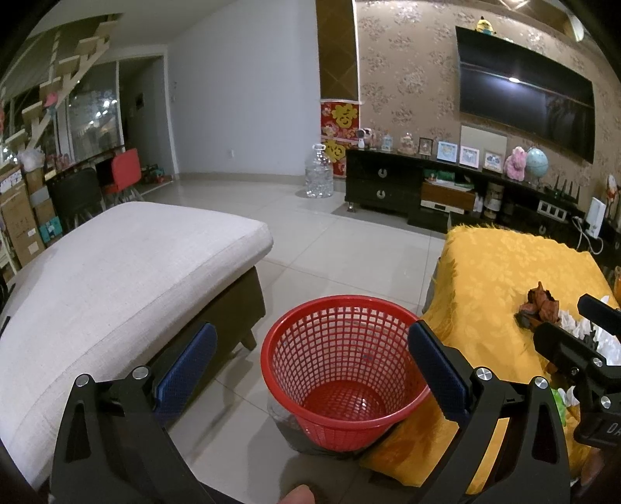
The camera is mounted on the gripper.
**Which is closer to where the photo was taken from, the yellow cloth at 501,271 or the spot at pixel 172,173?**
yellow cloth at 501,271

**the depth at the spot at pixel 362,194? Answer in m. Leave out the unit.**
1.52

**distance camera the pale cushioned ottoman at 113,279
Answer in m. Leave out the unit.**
0.34

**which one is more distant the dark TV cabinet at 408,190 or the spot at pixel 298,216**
spot at pixel 298,216

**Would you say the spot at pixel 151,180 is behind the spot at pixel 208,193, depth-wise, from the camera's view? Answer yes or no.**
yes

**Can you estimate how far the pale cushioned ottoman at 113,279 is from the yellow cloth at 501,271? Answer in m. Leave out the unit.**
0.77

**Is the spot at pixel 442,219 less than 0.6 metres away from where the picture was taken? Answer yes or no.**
no

